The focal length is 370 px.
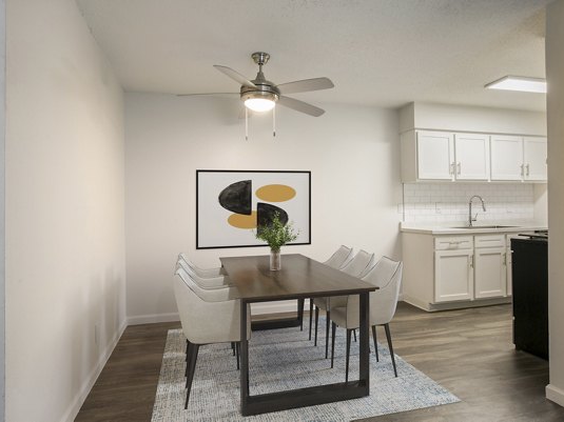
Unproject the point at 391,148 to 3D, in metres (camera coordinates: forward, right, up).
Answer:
(4.90, 1.48, 0.84)

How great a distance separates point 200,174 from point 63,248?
7.38 ft

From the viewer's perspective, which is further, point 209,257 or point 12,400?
point 209,257

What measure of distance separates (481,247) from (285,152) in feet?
8.83

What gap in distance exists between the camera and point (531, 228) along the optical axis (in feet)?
15.6

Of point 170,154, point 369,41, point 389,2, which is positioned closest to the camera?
point 389,2

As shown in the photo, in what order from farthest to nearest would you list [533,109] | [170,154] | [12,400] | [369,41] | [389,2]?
[533,109]
[170,154]
[369,41]
[389,2]
[12,400]

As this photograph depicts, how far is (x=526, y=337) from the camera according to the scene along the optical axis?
309cm

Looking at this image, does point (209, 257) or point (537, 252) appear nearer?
point (537, 252)

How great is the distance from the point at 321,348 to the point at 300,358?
0.26 m

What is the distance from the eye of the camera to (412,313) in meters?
4.32

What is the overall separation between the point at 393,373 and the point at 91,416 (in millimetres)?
2072

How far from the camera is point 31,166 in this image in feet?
5.61

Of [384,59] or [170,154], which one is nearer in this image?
[384,59]

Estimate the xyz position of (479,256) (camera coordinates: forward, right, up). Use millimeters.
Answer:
(4455, 2433, -559)

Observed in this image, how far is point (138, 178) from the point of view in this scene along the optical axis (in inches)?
163

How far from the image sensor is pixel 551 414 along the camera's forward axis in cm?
218

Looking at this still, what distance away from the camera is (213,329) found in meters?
2.35

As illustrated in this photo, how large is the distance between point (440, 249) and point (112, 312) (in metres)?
3.59

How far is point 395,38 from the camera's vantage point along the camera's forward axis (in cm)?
283

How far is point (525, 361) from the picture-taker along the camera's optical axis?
294 cm

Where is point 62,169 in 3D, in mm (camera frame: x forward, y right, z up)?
(2123, -1243, 233)

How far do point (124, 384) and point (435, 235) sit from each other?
3.51 metres
